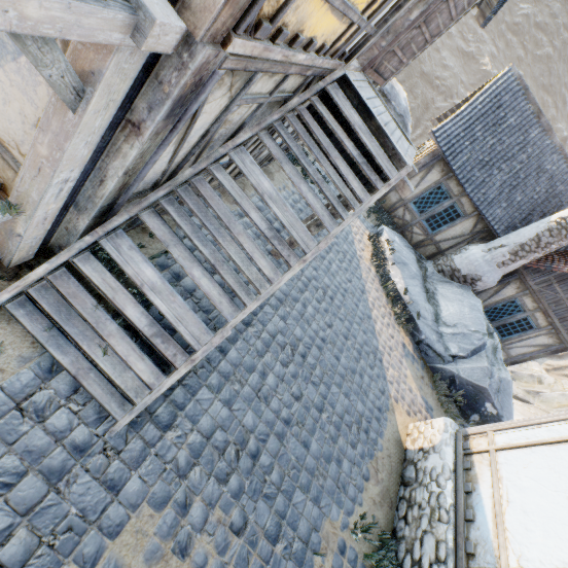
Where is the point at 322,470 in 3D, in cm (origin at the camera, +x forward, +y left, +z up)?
(526, -60, -289)

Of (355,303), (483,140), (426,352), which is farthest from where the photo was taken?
(483,140)

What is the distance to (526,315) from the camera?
1248 cm

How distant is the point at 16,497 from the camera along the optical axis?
2.82 metres

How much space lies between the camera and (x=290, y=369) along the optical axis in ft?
18.7

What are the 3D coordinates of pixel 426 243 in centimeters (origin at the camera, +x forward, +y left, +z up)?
(1317, -575, 168)

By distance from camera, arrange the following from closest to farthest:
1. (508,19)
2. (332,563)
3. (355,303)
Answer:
(332,563), (355,303), (508,19)

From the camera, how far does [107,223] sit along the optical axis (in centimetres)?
349

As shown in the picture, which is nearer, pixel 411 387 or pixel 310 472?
pixel 310 472

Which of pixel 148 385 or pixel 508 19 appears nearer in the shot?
pixel 148 385

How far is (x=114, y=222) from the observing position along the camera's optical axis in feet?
11.5

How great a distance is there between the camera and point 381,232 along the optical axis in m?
11.8

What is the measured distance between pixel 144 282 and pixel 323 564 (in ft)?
14.4

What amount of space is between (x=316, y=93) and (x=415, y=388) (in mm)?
7465

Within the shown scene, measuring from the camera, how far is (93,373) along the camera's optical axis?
11.5 feet

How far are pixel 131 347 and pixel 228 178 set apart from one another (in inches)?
88.7

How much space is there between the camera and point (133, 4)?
1.66m

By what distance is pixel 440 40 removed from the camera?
158ft

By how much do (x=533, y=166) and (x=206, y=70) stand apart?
13.7 metres

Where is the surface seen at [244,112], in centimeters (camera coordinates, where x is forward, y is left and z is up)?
(368, 45, 197)

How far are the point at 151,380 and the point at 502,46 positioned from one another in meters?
89.8

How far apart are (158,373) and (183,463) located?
3.60 ft

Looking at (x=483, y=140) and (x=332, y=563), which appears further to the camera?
(x=483, y=140)
